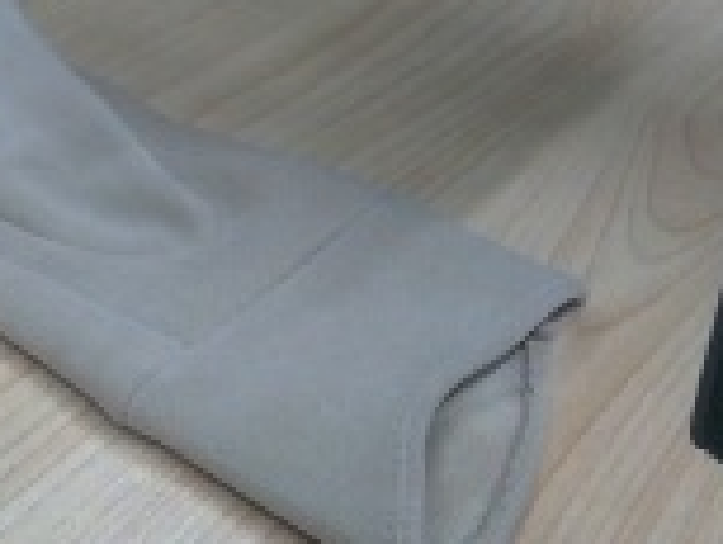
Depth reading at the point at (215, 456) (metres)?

0.176

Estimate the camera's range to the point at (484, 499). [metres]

0.179

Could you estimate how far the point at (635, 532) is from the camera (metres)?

0.178

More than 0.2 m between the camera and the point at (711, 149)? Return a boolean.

True

